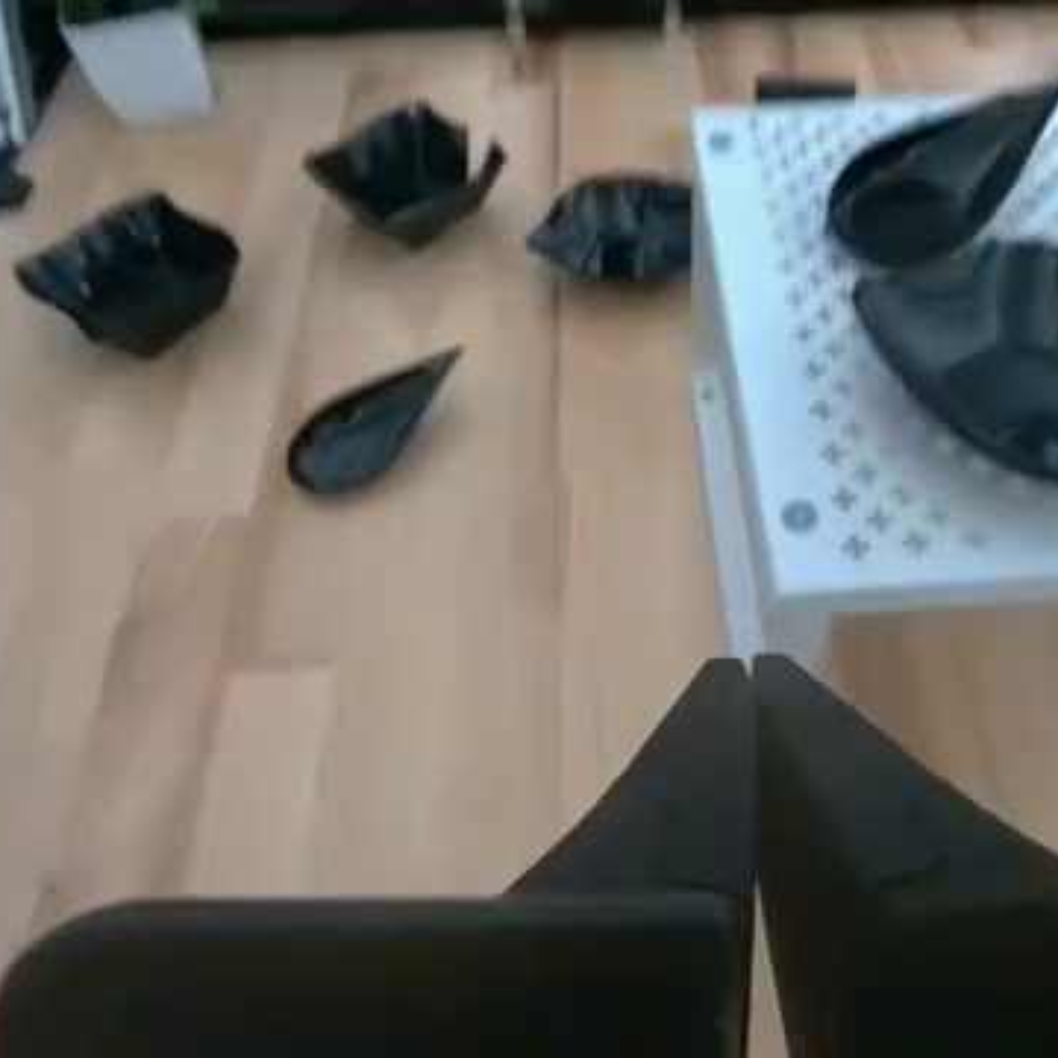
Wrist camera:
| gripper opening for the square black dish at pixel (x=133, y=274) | 0.084 m. |
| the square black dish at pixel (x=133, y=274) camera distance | 0.472 m. |
